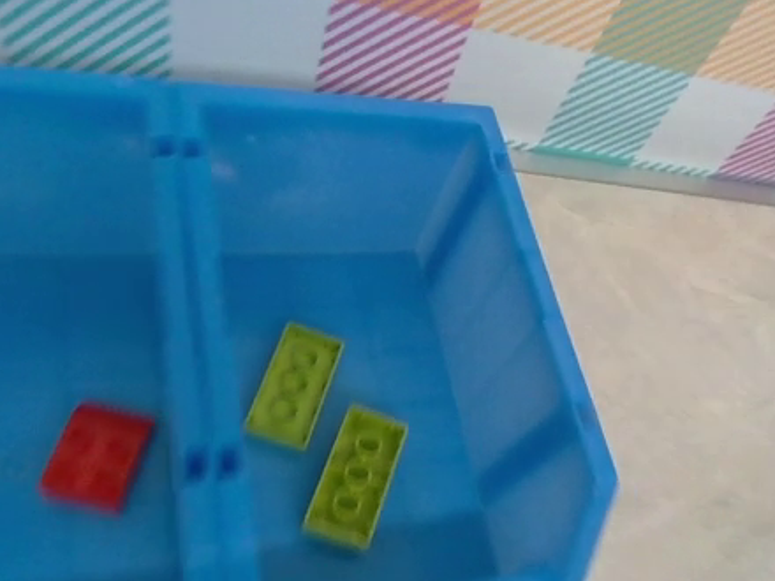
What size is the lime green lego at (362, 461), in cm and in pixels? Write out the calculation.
Actual size ≈ 6.7 cm
Opposite edges: (333, 542), (380, 416)
Size in pixels = √((380 - 333)² + (542 - 416)²) = 134 px
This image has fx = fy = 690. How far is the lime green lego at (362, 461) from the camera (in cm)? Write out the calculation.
Depth = focal length · actual size / size in pixels = 690 · 6.7 / 134 = 34.5 cm
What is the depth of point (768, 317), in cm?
53.2
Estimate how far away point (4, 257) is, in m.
0.340
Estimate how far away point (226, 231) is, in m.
0.366
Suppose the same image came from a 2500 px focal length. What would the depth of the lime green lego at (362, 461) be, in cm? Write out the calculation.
Depth = focal length · actual size / size in pixels = 2500 · 6.7 / 134 = 125.0 cm
